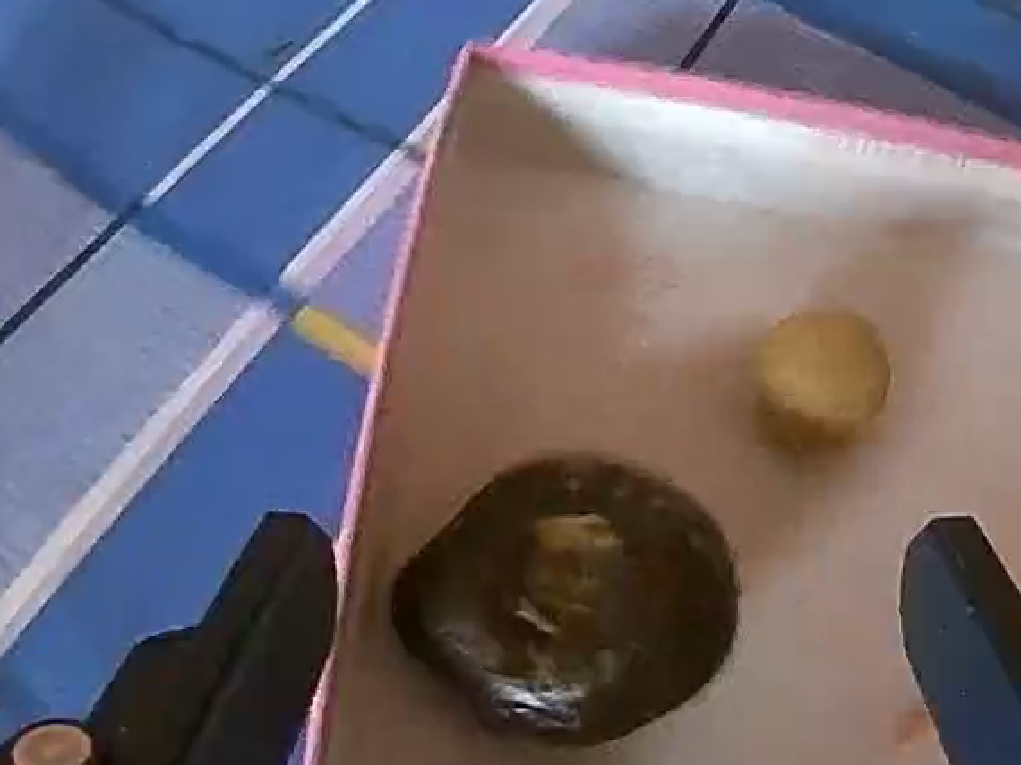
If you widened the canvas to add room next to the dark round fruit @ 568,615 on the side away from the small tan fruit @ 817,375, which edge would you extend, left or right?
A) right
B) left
B) left
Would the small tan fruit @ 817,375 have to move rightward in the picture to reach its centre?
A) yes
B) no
B) no
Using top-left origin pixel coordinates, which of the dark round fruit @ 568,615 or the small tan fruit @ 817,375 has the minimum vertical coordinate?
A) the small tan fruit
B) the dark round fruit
A) the small tan fruit
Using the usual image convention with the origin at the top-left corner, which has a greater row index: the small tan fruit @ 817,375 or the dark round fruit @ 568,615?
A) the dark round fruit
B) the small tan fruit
A) the dark round fruit
